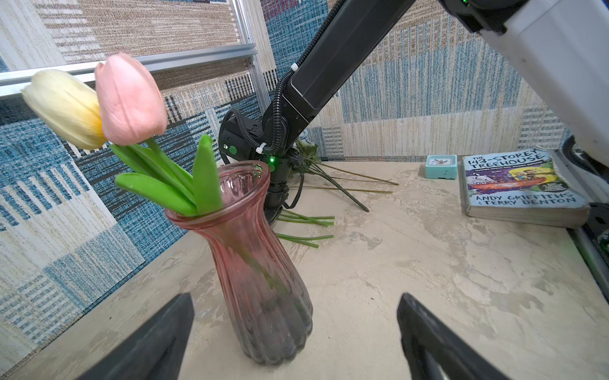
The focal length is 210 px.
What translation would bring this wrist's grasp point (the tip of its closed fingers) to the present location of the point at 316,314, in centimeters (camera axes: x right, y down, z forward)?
(3.4, 12.1, 20.5)

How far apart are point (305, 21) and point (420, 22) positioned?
0.992 ft

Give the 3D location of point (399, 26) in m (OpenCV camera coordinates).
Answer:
(0.257, -0.354, 0.511)

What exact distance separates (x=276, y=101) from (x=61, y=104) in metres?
0.214

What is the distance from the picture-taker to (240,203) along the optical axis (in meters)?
0.167

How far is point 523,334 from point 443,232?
15.4cm

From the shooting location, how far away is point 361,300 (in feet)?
0.984

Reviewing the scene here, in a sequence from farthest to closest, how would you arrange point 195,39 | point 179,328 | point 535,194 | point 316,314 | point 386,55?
point 195,39 → point 386,55 → point 535,194 → point 316,314 → point 179,328

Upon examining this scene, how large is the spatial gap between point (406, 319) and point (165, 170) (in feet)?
0.530

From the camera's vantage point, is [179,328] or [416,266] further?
[416,266]

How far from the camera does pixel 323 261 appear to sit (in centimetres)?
37.5

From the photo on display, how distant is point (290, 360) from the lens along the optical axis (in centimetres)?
26.1

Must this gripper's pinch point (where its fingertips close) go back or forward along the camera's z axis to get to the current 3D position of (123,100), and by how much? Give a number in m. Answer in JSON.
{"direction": "forward", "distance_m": 0.020}

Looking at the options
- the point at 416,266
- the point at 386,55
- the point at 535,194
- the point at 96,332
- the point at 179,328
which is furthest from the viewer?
the point at 386,55

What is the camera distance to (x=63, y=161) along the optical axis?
410 millimetres

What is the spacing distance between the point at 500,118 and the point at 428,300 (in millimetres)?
475

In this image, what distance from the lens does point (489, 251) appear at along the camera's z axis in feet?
1.027

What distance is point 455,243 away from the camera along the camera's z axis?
338 mm

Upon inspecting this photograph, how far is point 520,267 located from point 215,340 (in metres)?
0.427

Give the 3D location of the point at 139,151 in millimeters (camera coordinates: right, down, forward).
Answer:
(-99, -19, 138)

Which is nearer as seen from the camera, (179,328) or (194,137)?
(179,328)

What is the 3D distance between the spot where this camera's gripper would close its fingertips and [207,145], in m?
0.092

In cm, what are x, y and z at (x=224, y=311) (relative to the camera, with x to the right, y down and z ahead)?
(-11.0, 19.2, 34.2)

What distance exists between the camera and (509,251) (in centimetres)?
30.5

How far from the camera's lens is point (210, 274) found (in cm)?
41.9

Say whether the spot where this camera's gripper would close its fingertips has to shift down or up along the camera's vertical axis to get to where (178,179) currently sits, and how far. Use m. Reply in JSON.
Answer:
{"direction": "up", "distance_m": 0.054}

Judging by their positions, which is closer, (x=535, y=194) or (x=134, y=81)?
(x=134, y=81)
